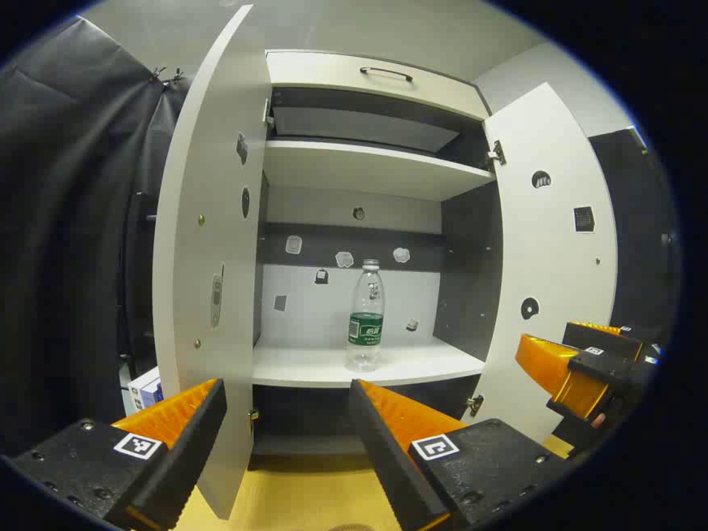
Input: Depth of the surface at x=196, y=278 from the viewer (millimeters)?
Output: 148 millimeters
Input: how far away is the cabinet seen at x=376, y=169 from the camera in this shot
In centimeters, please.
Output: 50.9 centimeters
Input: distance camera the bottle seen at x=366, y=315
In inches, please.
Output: 17.6 inches
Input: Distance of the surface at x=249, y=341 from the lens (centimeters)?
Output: 33.7 centimeters
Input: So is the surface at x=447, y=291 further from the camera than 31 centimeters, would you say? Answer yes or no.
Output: yes
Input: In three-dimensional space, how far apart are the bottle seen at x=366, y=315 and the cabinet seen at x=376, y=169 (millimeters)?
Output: 330 millimeters
